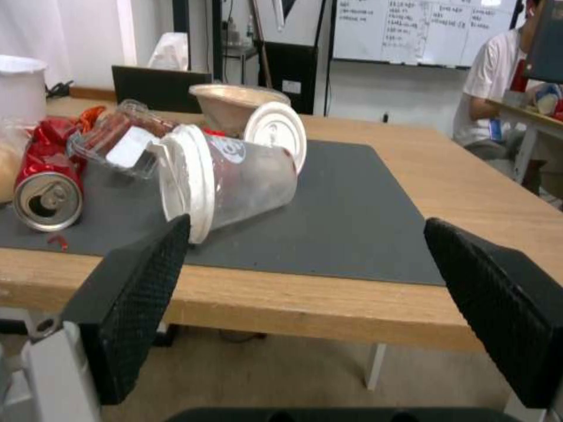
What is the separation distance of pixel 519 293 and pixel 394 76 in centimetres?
295.0

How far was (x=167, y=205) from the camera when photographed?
0.282m

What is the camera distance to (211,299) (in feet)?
0.741

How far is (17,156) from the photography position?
311 mm

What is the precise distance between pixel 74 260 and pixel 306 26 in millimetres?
2500

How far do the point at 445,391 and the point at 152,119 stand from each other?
1.179 m

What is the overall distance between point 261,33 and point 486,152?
1.733 meters

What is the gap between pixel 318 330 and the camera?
22.5 centimetres

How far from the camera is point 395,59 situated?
2.369 metres

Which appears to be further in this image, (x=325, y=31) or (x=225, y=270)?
(x=325, y=31)

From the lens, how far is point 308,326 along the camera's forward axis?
224mm

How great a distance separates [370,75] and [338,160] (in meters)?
2.453

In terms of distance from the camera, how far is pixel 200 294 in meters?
0.230

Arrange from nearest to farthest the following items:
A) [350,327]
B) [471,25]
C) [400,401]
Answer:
[350,327], [400,401], [471,25]

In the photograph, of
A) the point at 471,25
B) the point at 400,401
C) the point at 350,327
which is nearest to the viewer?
the point at 350,327

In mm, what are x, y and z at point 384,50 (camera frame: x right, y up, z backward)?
(850, 992, -2348)

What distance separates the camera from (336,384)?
104.2 centimetres

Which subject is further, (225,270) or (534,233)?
(534,233)

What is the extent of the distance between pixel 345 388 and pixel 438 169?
757 millimetres

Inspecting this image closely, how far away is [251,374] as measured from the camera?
41.28 inches

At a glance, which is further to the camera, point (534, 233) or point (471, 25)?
point (471, 25)

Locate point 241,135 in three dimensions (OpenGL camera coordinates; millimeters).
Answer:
(-75, 105, -529)

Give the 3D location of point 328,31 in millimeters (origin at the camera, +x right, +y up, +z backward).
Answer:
(407, 1168, -2470)
